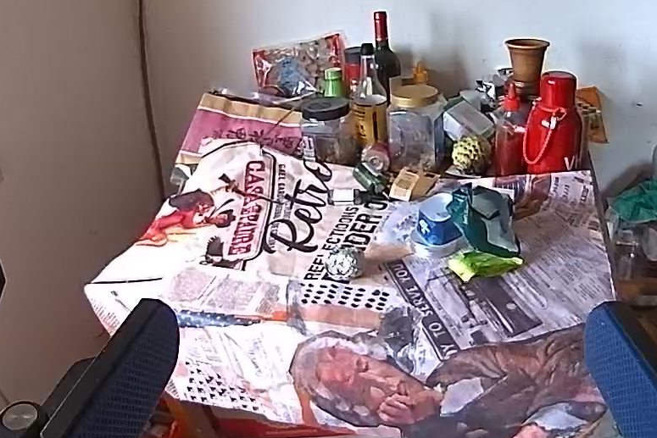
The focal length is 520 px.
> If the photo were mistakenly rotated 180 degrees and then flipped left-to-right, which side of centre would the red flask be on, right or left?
right
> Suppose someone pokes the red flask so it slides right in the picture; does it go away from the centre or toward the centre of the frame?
away from the centre
